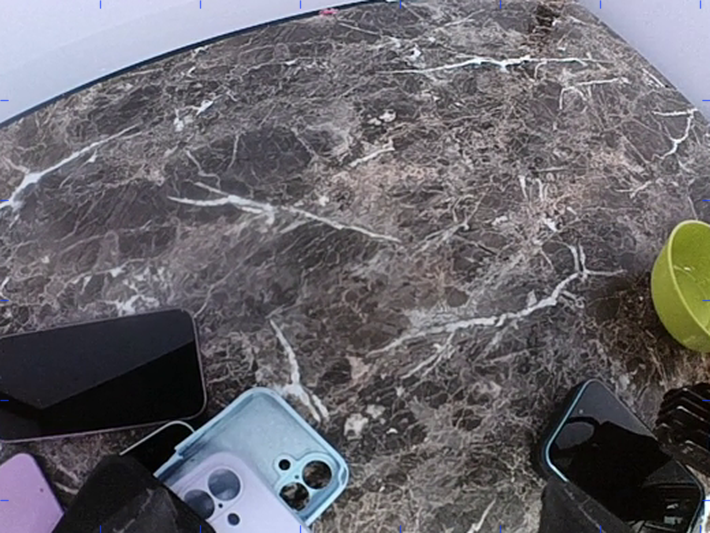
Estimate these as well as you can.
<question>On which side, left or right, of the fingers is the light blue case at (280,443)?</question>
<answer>left</answer>
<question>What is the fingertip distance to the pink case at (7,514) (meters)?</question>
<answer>0.251</answer>
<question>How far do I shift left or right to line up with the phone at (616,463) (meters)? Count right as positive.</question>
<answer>0.171</answer>
